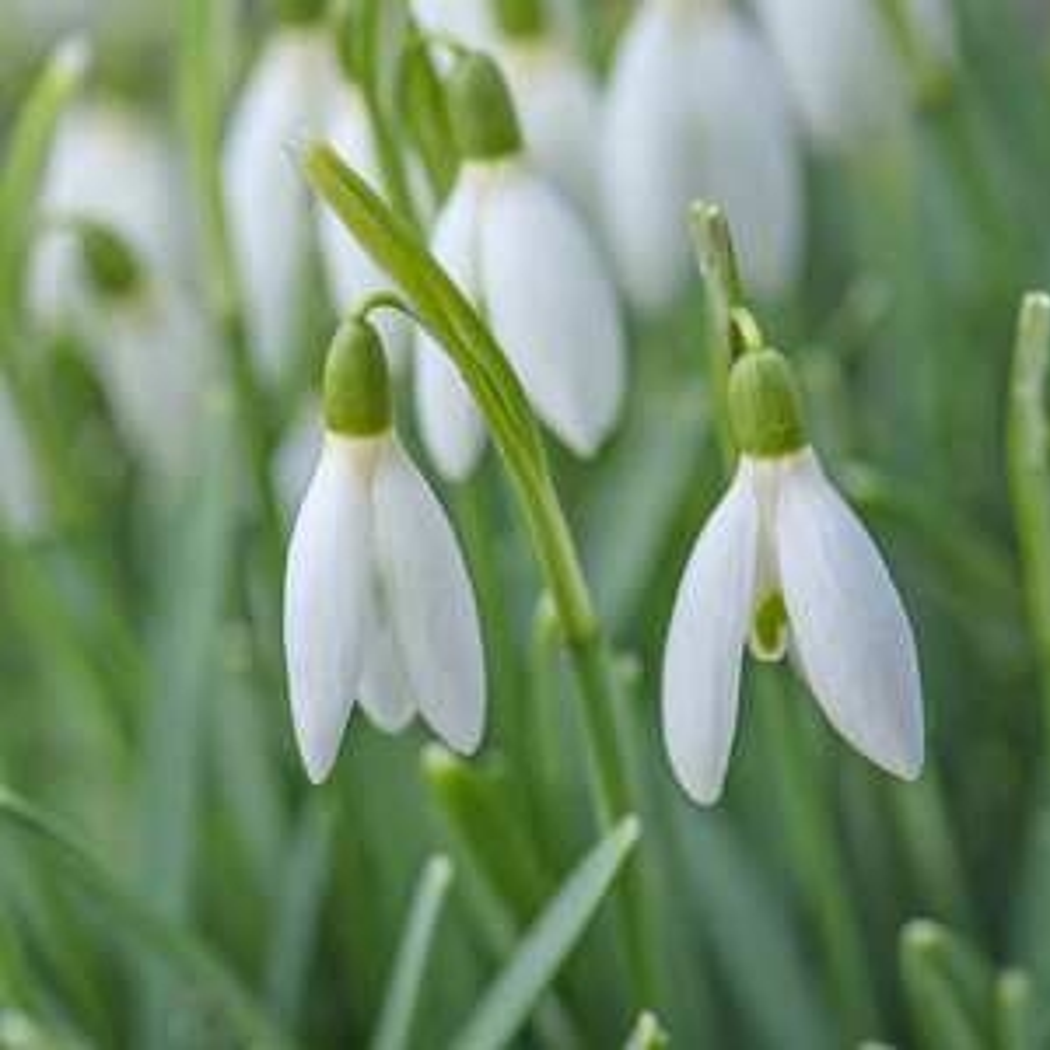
Q: Depth to the snowdrop flower at x=376, y=579, please. Report lengths in cm.
A: The snowdrop flower at x=376, y=579 is at a depth of 18.4 centimetres.
Q: Depth to the green flower cap at x=358, y=383, please. Report lengths in cm.
A: The green flower cap at x=358, y=383 is at a depth of 18.4 centimetres.
Q: Depth to the surface at x=848, y=85, please. Report lengths in cm.
A: The surface at x=848, y=85 is at a depth of 25.7 centimetres.
Q: Depth to the surface at x=400, y=537, please. Report lengths in cm.
A: The surface at x=400, y=537 is at a depth of 18.3 centimetres.
Q: Depth to the surface at x=351, y=358, please. Report lengths in cm.
A: The surface at x=351, y=358 is at a depth of 18.4 centimetres.
